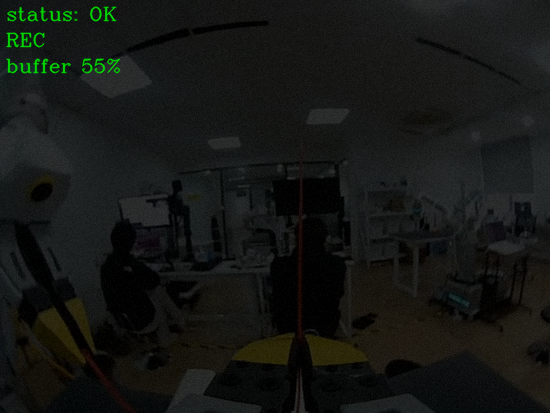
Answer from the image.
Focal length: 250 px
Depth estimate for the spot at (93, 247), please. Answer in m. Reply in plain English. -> Looks like 2.49 meters.
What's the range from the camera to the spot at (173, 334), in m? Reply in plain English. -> Roughly 2.04 meters from the viewpoint.
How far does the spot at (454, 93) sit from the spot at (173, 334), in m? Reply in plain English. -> That's roughly 4.35 meters.
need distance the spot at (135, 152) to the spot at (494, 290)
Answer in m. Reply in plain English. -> I'd say 5.46 meters.
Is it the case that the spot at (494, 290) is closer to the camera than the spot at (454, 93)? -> yes
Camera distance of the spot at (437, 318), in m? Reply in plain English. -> That's 1.91 meters.
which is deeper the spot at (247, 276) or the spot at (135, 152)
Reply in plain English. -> the spot at (135, 152)
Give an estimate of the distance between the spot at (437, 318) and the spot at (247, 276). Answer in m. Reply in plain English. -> 1.97 meters or so.
